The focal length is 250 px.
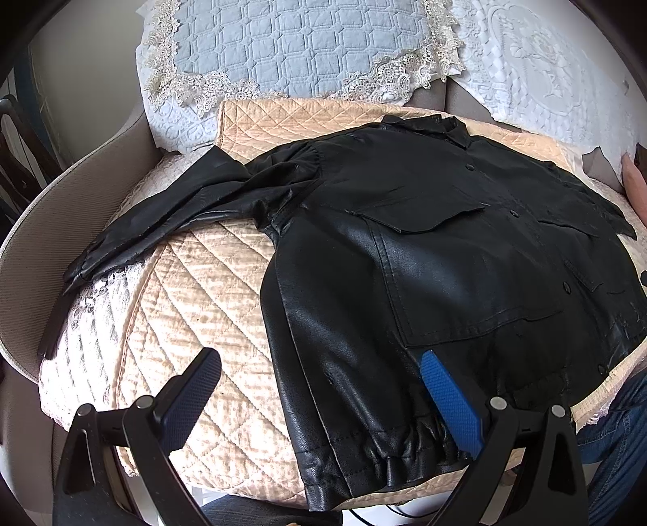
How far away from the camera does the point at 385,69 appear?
358 mm

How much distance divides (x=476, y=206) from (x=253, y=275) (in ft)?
0.86

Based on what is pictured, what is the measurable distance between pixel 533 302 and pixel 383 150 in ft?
0.97

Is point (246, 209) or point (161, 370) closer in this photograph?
point (161, 370)

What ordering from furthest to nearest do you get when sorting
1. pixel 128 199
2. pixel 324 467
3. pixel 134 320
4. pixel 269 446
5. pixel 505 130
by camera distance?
pixel 505 130, pixel 128 199, pixel 134 320, pixel 269 446, pixel 324 467

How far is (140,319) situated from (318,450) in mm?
183

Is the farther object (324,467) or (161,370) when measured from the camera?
(161,370)

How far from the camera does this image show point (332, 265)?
17.8cm

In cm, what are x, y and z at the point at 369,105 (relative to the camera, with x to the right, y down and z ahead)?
(10.0, -34.6, 40.6)

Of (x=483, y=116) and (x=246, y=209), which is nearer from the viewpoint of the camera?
(x=246, y=209)

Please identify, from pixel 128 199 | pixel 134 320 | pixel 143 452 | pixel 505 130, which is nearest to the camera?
pixel 143 452

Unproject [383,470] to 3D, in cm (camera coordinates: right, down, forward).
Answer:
(3.4, 10.4, 10.2)

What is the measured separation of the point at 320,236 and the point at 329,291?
5.5 centimetres

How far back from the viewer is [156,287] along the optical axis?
199 mm

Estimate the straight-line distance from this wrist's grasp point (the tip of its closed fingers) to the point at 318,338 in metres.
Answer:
0.007

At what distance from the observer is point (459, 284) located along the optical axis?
170mm

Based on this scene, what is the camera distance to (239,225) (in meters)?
0.25

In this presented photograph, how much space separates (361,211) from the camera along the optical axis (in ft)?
0.76

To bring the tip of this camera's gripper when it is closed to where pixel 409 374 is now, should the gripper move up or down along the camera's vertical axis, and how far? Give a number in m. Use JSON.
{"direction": "down", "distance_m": 0.023}

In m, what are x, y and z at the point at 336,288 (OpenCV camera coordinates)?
(0.011, 0.007, 0.164)

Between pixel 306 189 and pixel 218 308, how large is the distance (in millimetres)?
138

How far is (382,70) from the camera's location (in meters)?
0.36

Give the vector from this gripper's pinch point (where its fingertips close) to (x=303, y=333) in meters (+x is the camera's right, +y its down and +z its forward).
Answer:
(-0.009, -0.003, 0.008)

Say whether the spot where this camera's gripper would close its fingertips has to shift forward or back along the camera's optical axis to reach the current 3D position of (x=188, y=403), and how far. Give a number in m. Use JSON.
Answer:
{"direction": "back", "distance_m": 0.057}

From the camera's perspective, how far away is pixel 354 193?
0.812 ft

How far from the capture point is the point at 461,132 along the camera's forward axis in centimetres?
39.0

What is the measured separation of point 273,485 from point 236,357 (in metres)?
0.09
